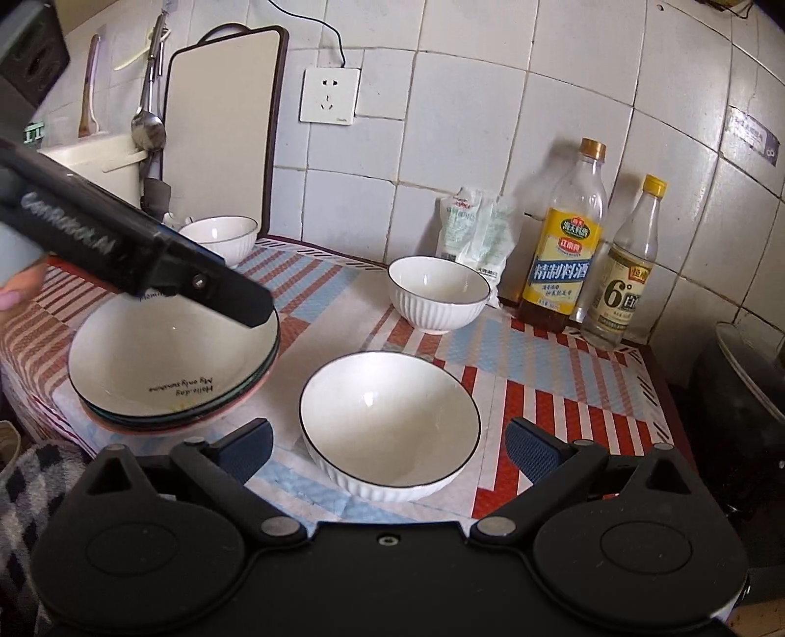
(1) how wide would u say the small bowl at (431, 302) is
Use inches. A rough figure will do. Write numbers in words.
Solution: four inches
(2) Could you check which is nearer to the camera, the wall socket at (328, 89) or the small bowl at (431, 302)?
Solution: the small bowl
